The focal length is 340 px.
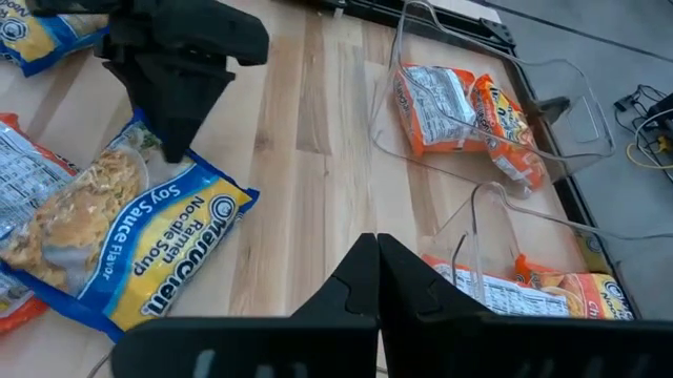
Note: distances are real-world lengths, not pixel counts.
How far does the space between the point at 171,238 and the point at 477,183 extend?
0.360 meters

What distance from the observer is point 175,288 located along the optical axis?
227mm

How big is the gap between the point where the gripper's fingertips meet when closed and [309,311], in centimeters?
5.1

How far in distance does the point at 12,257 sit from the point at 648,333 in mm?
279

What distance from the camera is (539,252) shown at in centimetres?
40.9

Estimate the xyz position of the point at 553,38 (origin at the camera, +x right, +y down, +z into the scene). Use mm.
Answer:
(1940, -1406, 3087)

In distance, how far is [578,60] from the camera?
117.57 inches

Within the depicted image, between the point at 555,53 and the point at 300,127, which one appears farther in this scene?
the point at 555,53

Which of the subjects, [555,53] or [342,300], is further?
[555,53]

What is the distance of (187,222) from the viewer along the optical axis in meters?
0.243

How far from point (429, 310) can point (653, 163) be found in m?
3.207

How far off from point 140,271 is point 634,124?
3.471 m

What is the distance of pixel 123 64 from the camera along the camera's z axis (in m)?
0.240

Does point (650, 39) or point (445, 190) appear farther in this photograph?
point (650, 39)

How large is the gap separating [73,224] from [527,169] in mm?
459

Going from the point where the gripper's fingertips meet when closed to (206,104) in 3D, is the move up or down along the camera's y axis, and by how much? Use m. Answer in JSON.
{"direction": "up", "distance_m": 0.078}

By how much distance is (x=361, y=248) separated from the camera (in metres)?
0.093

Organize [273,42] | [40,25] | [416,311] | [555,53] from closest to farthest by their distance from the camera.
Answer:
[416,311] < [40,25] < [273,42] < [555,53]

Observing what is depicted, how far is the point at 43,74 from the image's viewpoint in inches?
14.02

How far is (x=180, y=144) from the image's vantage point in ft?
0.782

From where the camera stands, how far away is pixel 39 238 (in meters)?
0.204

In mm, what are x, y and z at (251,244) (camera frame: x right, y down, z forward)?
(-82, 48, 313)

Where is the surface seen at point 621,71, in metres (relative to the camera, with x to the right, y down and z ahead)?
(2.579, -1.104, 3.103)

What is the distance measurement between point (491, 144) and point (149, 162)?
0.356m

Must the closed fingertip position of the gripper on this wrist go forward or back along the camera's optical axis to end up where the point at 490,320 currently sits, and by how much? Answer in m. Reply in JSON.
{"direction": "back", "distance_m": 0.071}

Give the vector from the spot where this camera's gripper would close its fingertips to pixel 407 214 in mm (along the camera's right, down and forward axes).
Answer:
(63, 7, 271)

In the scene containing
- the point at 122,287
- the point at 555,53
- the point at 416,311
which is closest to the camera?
the point at 416,311
